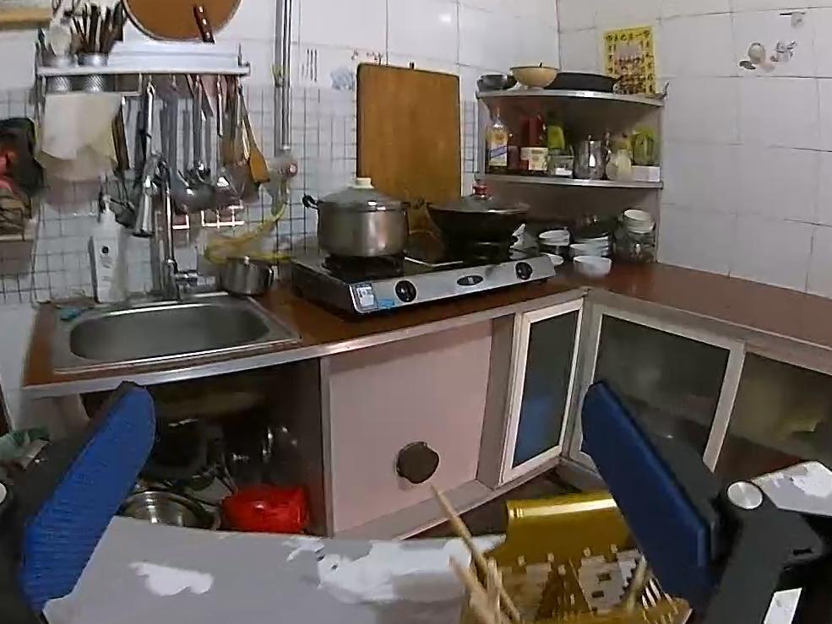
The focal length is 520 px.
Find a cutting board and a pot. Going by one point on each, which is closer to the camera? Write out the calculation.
Cutting board: at (405, 107), depth ≈ 177.1 cm
Pot: at (362, 222), depth ≈ 131.9 cm
Comparison: 131.9 < 177.1
Closer: pot
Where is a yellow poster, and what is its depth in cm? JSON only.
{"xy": [629, 51], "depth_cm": 187.8}
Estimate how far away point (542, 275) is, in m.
1.509
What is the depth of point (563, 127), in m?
1.993
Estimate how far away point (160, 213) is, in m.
1.341
